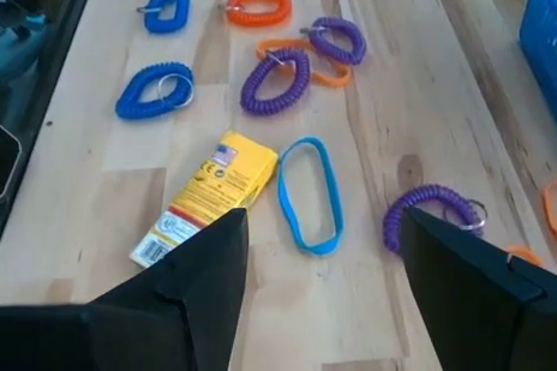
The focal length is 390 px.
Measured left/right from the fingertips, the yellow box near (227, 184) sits fifty millimetres left.
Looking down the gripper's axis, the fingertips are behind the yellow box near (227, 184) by one hundred eleven millimetres.
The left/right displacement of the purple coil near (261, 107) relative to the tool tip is thirty-four millimetres left.
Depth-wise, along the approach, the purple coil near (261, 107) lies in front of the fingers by one hundred sixty-five millimetres.
